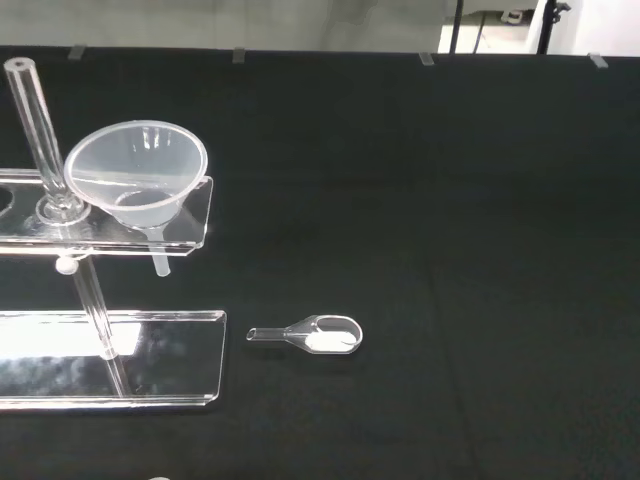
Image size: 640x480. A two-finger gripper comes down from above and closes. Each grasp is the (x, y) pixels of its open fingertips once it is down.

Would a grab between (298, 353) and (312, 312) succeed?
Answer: Yes

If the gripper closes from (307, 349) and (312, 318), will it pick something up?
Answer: Yes

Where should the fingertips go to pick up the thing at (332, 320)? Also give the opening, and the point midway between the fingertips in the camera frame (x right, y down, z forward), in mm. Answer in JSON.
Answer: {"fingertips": [[278, 330], [368, 340]], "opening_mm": 83, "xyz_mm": [0, 88, 565]}

